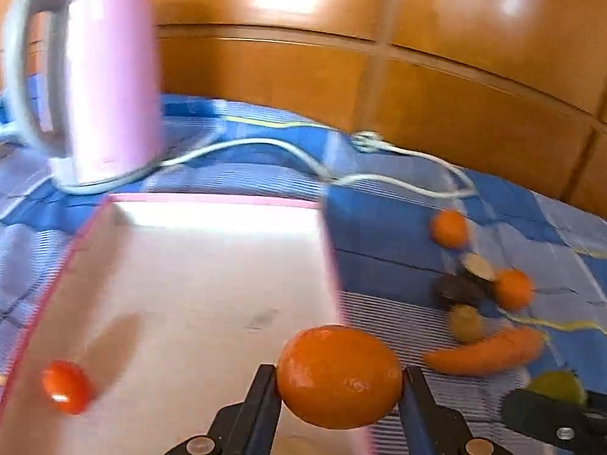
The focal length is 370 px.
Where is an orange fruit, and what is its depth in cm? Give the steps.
Pixel: (339, 378)
Opposite edges: (277, 377), (401, 377)
Span in pixels = 401 - 277 = 124 px
True span ≈ 3.7 cm
Distance = focal length · true span / span in pixels = 370 · 3.7 / 124 = 11.0 cm
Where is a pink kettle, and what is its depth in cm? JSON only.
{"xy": [99, 129], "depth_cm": 28.6}
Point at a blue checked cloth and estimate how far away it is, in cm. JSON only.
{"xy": [18, 236], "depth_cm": 25.2}
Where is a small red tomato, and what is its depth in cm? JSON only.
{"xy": [65, 384], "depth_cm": 14.8}
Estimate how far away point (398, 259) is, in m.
0.329
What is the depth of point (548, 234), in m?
0.440
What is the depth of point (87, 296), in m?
0.216
